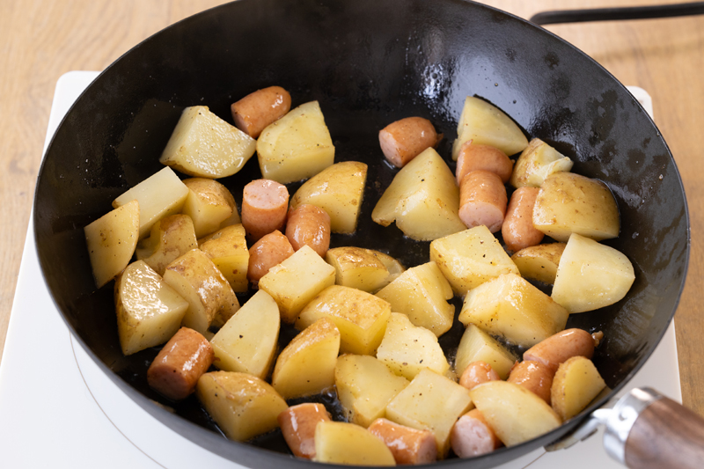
Operator: If you measured the browned sausage piece at pixel 180,364 with a tape, what would you get along its longest side? I need it in millimeters. Tell me briefly.
Robot: Looks like 28 millimeters.
Operator: In this image, is the cut potato wedge at pixel 207,145 narrower than 50 millimeters? Yes or no?
Robot: yes
Operator: How wide does the potato chunk at pixel 513,311 measure? I need it in millimeters. Tell me briefly.
Robot: About 26 millimeters, judging by the image.
